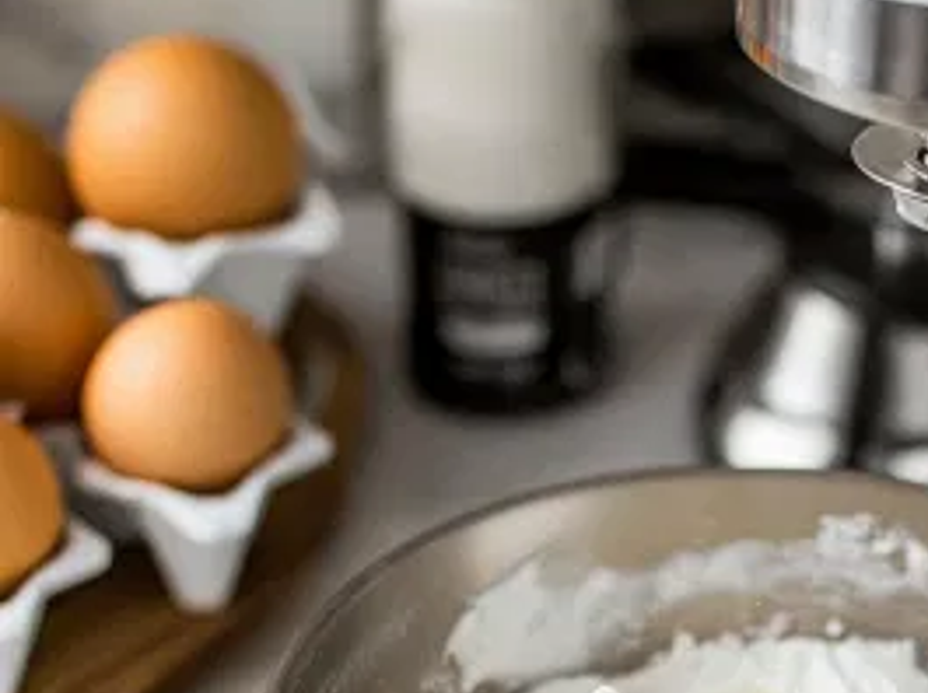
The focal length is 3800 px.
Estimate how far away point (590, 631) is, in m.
0.822
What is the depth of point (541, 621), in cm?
81.1
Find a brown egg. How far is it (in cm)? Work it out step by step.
Position in the image: (183, 141)
Edges: (71, 124), (302, 159)
Apparent size = sqrt((302 - 71)^2 + (159 - 124)^2) = 234 px
Real size: about 5.4 cm
Distance = focal length * real size / apparent size = 3800 * 5.4 / 234 = 87.7 cm
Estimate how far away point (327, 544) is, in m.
0.913
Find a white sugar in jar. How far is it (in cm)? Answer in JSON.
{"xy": [502, 103], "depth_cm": 91.6}
